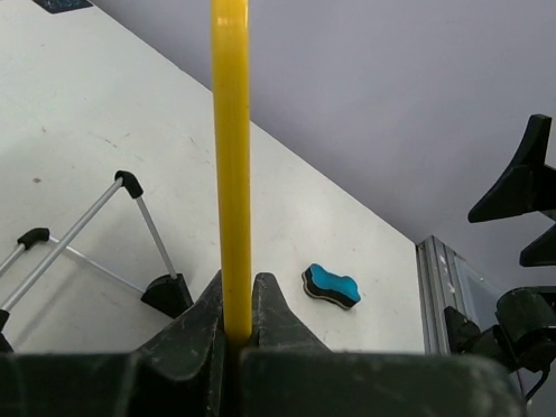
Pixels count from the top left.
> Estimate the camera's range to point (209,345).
8.4 centimetres
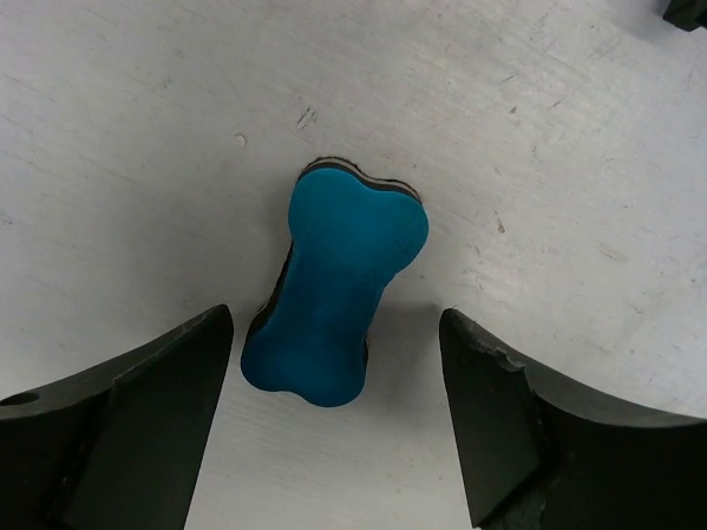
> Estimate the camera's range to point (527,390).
8.4 centimetres
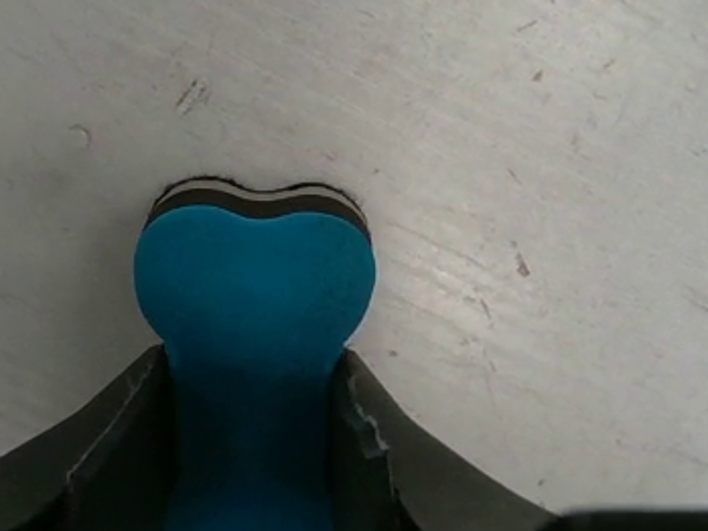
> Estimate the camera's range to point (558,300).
15.2 centimetres
